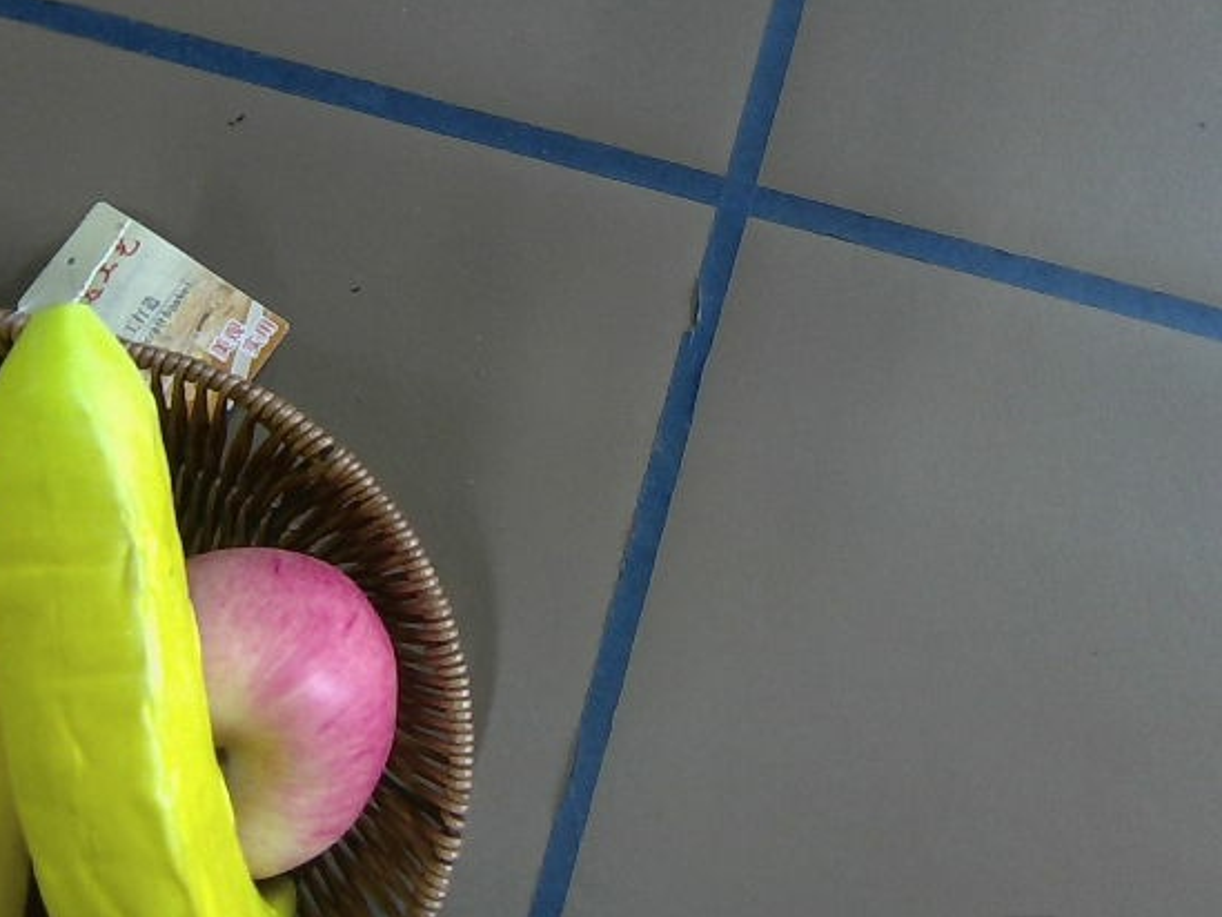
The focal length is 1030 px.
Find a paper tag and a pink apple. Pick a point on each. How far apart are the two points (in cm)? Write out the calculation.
Paper tag: at (145, 297), depth ≈ 31.6 cm
Pink apple: at (306, 686), depth ≈ 24.6 cm
Difference across the image ≈ 12.0 cm
Depth difference = 31.6 − 24.6 = 7.0 cm
Straight-line distance = √(difference across the image² + depth difference²) = √(12.0² + 7.0²) = 13.9 cm
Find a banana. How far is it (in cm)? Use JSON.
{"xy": [92, 608], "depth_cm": 20.0}
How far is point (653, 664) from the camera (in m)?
0.328
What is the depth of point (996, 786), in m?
0.329
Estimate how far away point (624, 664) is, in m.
0.328
